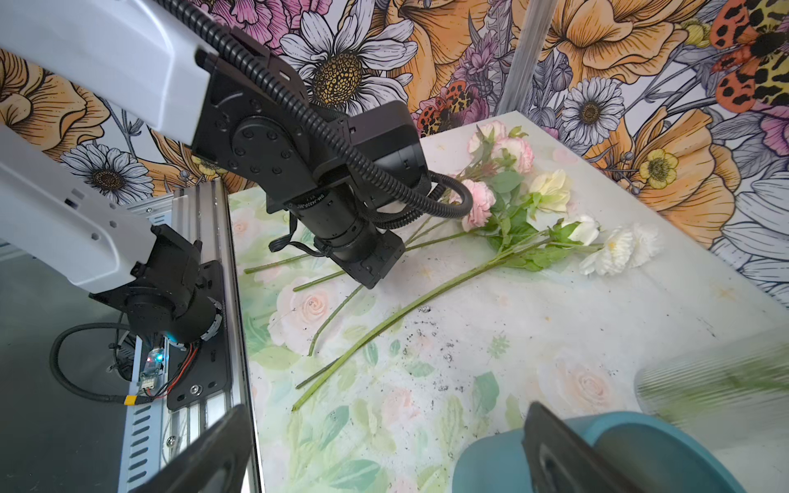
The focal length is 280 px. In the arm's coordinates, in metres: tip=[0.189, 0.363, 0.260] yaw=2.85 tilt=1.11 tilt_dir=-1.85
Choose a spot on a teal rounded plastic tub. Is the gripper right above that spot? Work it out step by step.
Teal rounded plastic tub: at (619, 452)
Spot straight below the gripper: (392, 462)
Gap right in the picture ≈ 0.119 m
Gap up in the picture ≈ -0.006 m (measured in the arm's xy plane; from this camera angle, the point appears above the landing spot)
Picture right, in the arm's axes = (cos(yaw), sin(yaw)) = (cos(2.85), sin(2.85)) = (-0.958, 0.287)
Picture up, in the arm's axes = (-sin(yaw), cos(yaw)) = (-0.287, -0.958)
Move = gap right × picture right + gap up × picture up = 0.119 × (-0.958, 0.287) + (-0.006) × (-0.287, -0.958) = (-0.112, 0.040) m
New position = tip + move = (0.189, 0.363) + (-0.112, 0.040) = (0.077, 0.403) m
Length of the move = √((-0.112)² + 0.040²) = 0.119 m
Lined up (within 0.02 m)? 0.119 ≥ 0.02, so no
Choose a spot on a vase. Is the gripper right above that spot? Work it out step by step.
Vase: at (705, 384)
Spot straight below the gripper: (392, 462)
Gap right in the picture ≈ 0.305 m
Gap up in the picture ≈ 0.052 m
Picture right, in the arm's axes = (cos(yaw), sin(yaw)) = (cos(2.85), sin(2.85)) = (-0.958, 0.287)
Picture up, in the arm's axes = (-sin(yaw), cos(yaw)) = (-0.287, -0.958)
Move = gap right × picture right + gap up × picture up = 0.305 × (-0.958, 0.287) + 0.052 × (-0.287, -0.958) = (-0.307, 0.038) m
New position = tip + move = (0.189, 0.363) + (-0.307, 0.038) = (-0.118, 0.401) m
Length of the move = √((-0.307)² + 0.038²) = 0.309 m
Lined up (within 0.02 m)? 0.309 ≥ 0.02, so no
